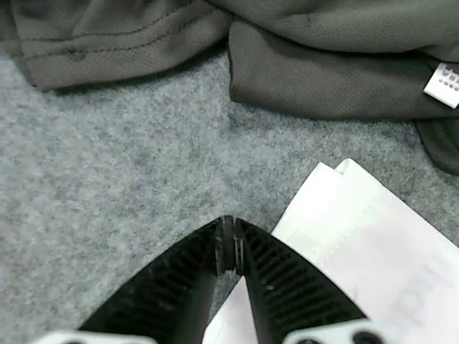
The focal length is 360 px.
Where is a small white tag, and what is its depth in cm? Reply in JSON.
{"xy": [448, 86], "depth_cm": 14.0}
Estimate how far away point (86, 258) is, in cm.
14.3
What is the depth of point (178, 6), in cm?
14.0
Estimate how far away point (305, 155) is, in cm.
15.8
